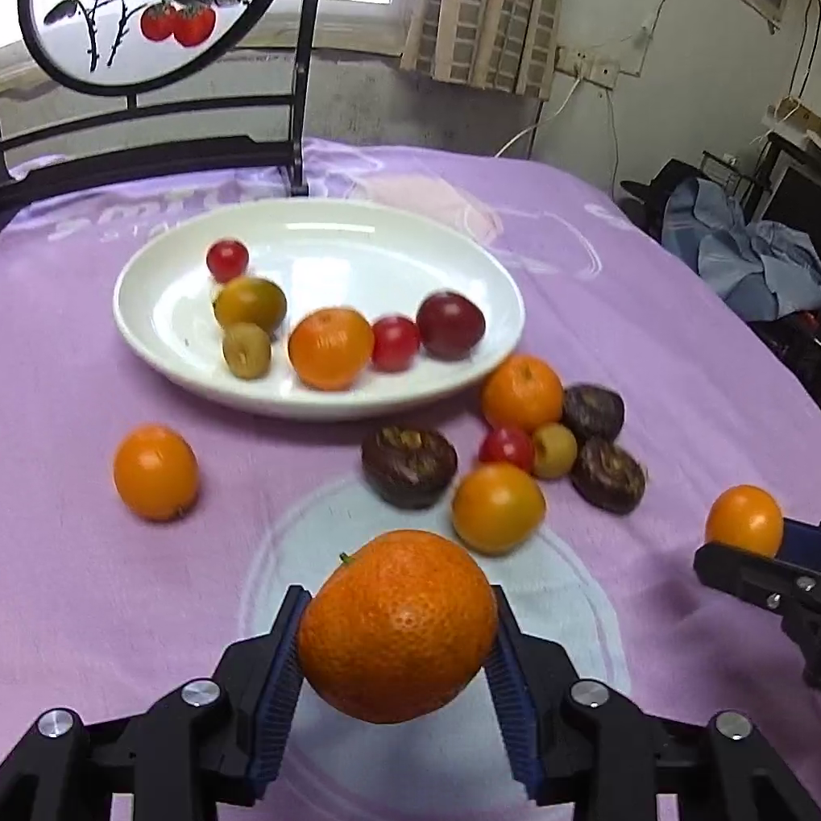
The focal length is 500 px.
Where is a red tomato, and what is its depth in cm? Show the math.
Position in the image: (506, 448)
Edge pixels: (482, 442), (534, 453)
Apparent size = sqrt((534 - 482)^2 + (453 - 442)^2) = 53 px
Real size: about 2.6 cm
Depth = focal length * real size / apparent size = 500 * 2.6 / 53 = 24.5 cm
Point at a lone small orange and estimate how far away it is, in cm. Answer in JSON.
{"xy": [155, 472], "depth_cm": 18.3}
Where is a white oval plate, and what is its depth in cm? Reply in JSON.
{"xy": [466, 271], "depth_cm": 33.8}
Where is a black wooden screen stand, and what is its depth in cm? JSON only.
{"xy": [135, 150], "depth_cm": 37.5}
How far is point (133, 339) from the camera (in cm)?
21.5
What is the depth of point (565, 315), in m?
0.35
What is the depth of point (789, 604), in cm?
12.3
